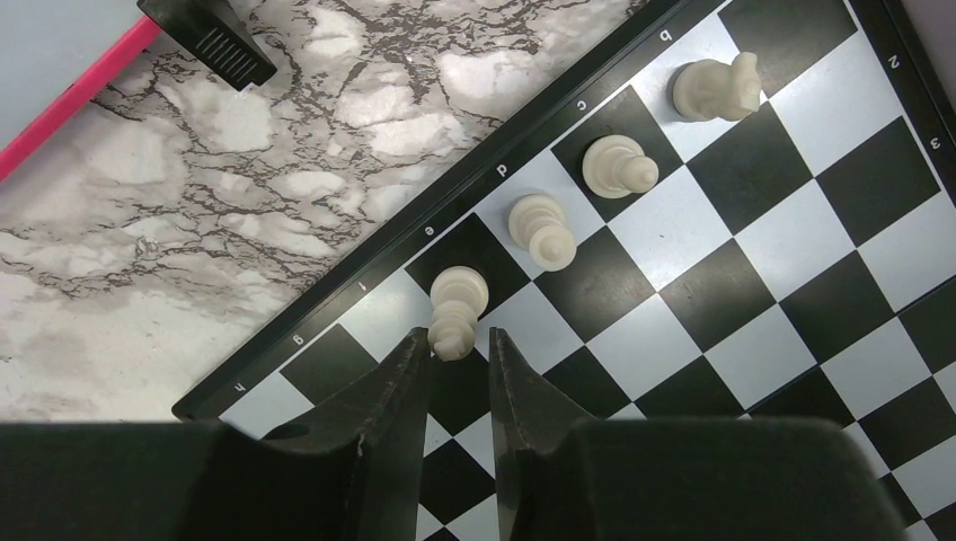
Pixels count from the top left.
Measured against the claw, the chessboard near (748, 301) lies right.
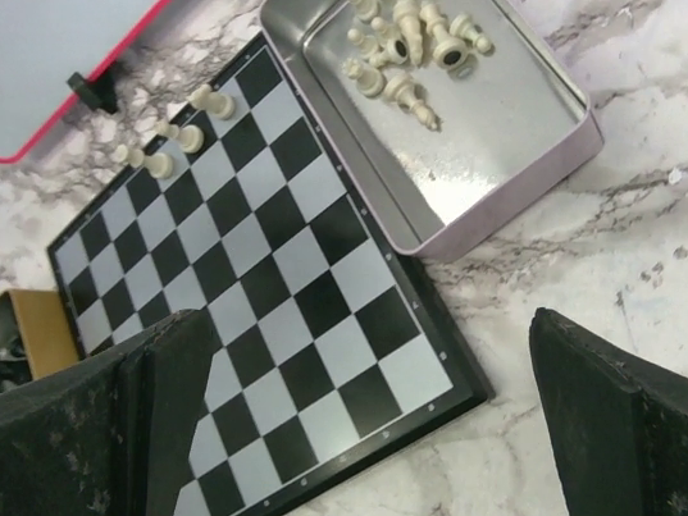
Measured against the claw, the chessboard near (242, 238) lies left.
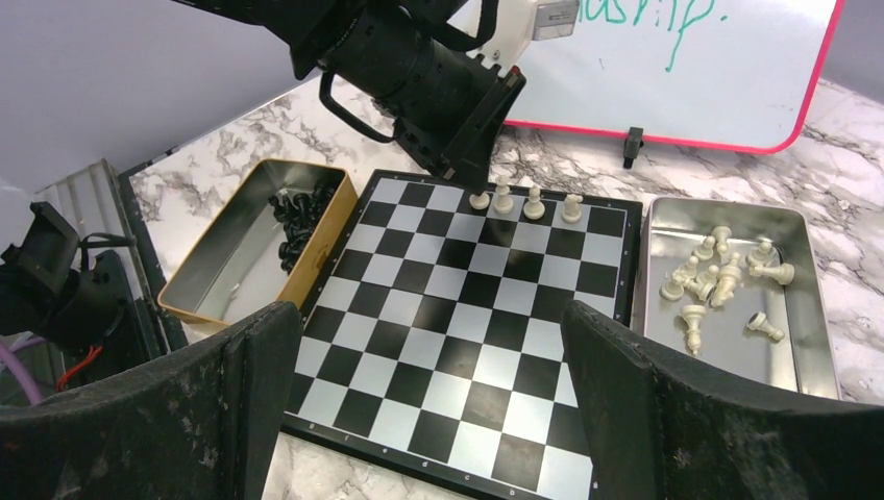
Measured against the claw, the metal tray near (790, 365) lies right.
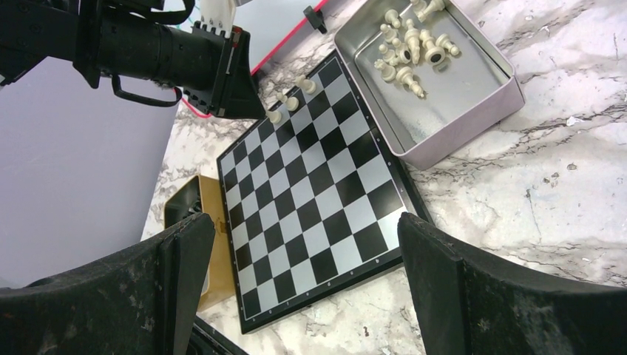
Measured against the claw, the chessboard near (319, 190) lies right.
